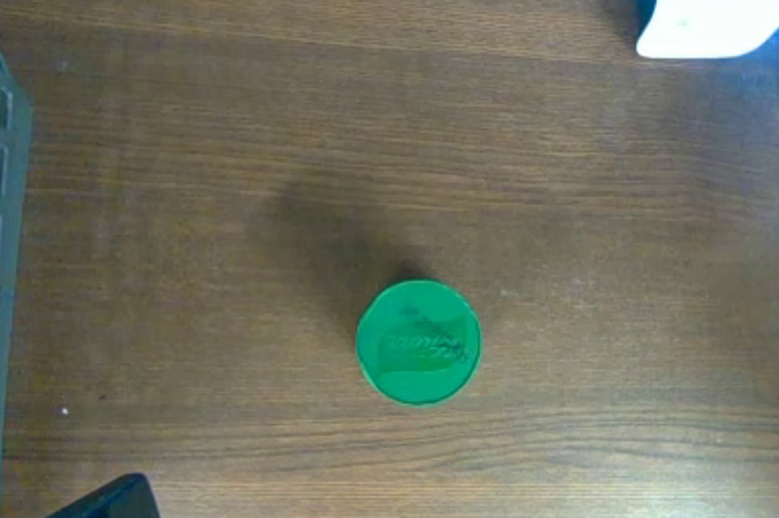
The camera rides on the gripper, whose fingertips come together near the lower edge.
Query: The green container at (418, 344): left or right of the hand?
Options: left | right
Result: left
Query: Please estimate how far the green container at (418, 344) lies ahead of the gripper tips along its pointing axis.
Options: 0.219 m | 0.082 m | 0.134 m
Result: 0.219 m
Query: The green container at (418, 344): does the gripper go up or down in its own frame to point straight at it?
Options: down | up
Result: down
